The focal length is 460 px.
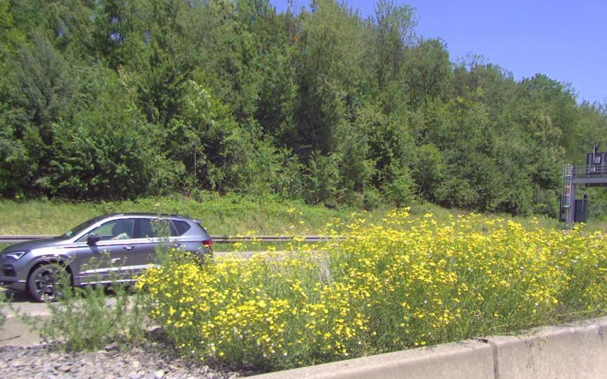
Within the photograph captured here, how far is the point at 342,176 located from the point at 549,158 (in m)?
38.0

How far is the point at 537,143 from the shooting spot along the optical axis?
213 feet

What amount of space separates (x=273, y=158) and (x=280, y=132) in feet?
7.77

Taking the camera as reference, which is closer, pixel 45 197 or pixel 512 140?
pixel 45 197

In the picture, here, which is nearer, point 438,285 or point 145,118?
point 438,285

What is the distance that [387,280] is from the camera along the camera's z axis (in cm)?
295

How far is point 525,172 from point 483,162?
17.6m

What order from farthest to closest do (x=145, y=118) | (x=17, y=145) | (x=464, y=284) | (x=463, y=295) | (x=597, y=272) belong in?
(x=145, y=118) → (x=17, y=145) → (x=597, y=272) → (x=464, y=284) → (x=463, y=295)

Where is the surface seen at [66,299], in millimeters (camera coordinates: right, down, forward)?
(-4122, 1835, 7591)

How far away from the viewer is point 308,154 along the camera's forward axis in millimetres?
43261

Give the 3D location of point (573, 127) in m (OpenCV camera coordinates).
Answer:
(38.68, -8.37, 71.10)

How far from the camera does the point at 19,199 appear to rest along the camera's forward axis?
23871mm

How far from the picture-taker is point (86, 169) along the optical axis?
27726mm

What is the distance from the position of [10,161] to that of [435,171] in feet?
123

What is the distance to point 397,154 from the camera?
46745 mm

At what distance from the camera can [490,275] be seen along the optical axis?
2.98 meters

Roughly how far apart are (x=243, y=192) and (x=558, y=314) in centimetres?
3295

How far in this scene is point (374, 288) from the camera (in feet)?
9.06

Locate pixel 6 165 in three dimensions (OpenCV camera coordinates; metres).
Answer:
(-17.61, -1.41, 26.10)

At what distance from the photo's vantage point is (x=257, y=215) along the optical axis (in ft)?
96.7

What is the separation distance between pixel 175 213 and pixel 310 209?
11242 mm

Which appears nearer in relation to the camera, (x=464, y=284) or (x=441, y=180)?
(x=464, y=284)

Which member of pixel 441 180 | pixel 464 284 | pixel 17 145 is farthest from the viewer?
pixel 441 180
